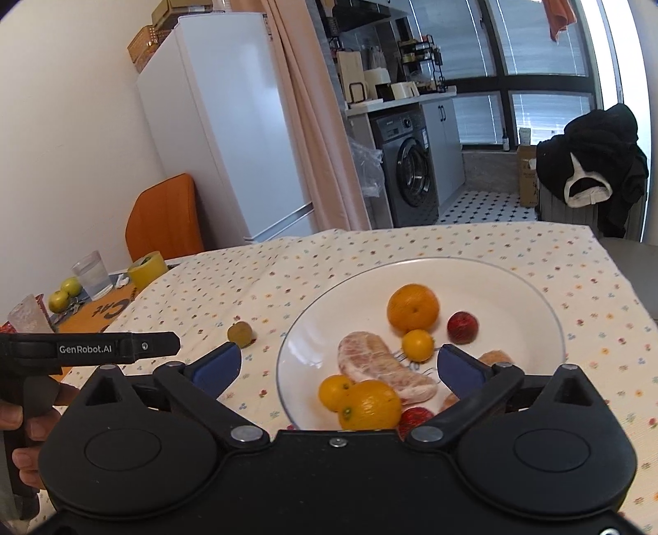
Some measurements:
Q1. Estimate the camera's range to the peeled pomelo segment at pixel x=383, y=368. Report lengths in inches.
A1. The depth is 8 inches.

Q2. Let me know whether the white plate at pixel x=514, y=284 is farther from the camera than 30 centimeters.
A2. Nope.

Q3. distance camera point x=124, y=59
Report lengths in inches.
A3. 35 inches from the camera.

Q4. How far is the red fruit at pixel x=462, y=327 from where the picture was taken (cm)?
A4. Roughly 22 centimeters from the viewpoint.

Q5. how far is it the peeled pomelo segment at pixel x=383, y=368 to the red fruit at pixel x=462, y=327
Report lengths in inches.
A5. 3 inches or so.

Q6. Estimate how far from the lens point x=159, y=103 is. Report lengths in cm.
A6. The camera is 93 centimeters from point x=159, y=103.

